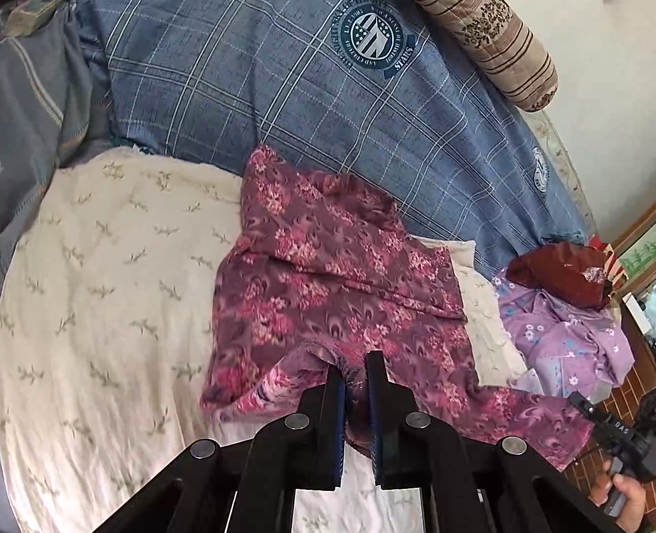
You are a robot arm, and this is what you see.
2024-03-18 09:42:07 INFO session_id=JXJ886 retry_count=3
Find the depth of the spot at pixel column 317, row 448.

70 mm

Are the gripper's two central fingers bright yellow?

No, the gripper's two central fingers are black.

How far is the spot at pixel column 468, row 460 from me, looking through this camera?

61 mm

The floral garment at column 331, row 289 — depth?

333 mm

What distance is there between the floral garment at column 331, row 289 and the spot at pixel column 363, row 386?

232 mm

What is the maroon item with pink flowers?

A floral garment or cloth

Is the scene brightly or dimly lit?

Brightly lit

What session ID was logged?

The logged session ID was JXJ886.

